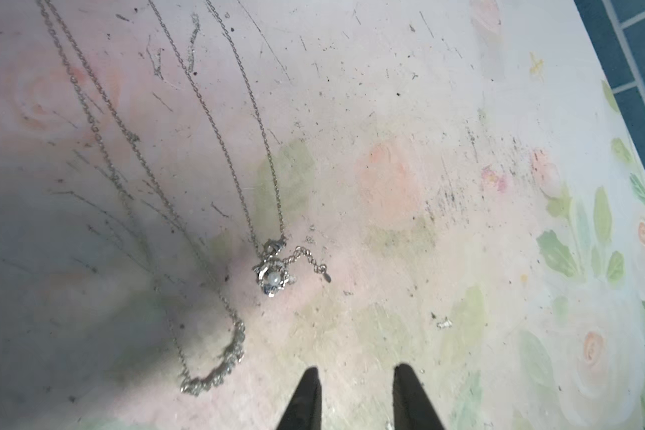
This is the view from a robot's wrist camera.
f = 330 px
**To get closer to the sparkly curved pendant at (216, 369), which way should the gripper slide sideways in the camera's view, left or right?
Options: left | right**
left

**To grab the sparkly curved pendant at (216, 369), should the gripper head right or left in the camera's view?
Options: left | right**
left

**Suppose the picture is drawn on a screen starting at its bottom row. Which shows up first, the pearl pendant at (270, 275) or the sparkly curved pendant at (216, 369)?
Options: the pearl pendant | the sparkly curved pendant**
the sparkly curved pendant

